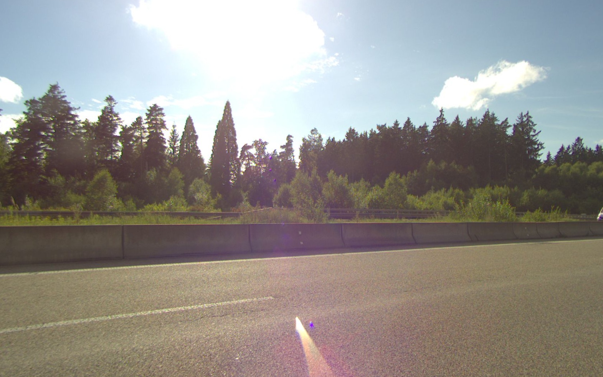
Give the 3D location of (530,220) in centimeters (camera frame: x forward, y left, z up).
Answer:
(1995, -1162, -161)

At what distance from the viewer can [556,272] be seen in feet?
29.3

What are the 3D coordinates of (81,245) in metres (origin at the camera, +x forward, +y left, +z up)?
(8.67, 5.23, -1.30)

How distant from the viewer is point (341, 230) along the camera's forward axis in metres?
13.2

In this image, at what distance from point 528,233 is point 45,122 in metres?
68.2

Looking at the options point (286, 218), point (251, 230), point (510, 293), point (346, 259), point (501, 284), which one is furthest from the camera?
point (286, 218)

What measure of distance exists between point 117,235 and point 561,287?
31.6 ft

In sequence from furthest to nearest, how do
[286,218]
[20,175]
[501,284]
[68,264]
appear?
[20,175], [286,218], [68,264], [501,284]

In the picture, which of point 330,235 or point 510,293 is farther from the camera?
point 330,235

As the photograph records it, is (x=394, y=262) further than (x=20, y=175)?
No

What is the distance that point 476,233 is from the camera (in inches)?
679

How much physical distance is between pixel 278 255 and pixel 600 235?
20.1 meters

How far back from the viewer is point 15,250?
7903 millimetres

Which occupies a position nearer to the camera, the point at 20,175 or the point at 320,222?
the point at 320,222

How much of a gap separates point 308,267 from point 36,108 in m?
69.6

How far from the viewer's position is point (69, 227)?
28.2 feet

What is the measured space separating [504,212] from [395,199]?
119 feet

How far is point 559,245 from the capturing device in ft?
50.0

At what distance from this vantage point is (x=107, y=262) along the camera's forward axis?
27.0 ft

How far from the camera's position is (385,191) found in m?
55.3

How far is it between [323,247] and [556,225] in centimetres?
1594

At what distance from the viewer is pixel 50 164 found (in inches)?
2365

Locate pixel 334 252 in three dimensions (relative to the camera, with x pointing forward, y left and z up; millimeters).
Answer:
(11107, -943, -1815)
